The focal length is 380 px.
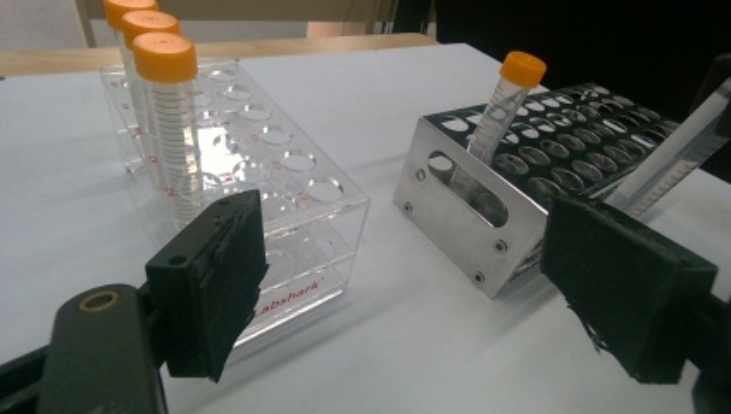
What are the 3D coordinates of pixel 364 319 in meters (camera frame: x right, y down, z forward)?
(0.000, 0.062, 0.206)

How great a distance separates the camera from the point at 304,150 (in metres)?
0.191

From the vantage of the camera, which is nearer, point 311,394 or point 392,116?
point 311,394

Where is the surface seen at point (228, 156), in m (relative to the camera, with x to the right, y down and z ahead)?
(-0.065, -0.024, 0.178)

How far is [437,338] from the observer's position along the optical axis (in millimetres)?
207

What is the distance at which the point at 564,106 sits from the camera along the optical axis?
0.301 meters

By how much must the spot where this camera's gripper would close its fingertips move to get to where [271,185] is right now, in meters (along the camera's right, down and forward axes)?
(-0.052, -0.012, 0.057)

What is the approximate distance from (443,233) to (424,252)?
0.059ft

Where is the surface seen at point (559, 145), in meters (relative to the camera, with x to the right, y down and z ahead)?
(0.127, -0.040, 0.244)

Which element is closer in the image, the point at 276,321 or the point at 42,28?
the point at 276,321

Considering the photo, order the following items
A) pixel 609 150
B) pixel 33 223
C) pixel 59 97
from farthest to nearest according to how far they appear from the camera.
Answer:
1. pixel 59 97
2. pixel 609 150
3. pixel 33 223

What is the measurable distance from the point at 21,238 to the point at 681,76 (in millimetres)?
1174

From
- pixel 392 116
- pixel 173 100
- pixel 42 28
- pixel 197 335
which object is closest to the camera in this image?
pixel 197 335

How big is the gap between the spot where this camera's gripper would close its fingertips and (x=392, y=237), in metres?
0.149

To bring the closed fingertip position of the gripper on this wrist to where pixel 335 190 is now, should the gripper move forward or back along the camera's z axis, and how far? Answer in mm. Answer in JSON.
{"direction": "forward", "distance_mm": 64}

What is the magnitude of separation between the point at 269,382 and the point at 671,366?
154 millimetres

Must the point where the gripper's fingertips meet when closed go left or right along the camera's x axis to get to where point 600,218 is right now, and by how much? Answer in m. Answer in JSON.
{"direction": "right", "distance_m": 0.041}

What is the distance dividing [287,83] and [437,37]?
1.292 meters

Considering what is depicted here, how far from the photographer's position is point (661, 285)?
0.213 ft

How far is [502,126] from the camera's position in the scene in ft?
0.690

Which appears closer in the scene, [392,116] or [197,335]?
[197,335]

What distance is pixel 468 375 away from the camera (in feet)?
0.637

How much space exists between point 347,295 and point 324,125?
187 mm

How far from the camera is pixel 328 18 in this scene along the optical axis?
1.676 meters

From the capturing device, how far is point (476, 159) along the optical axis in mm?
214

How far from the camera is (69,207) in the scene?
22.3 cm

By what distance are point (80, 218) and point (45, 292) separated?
5.2 centimetres
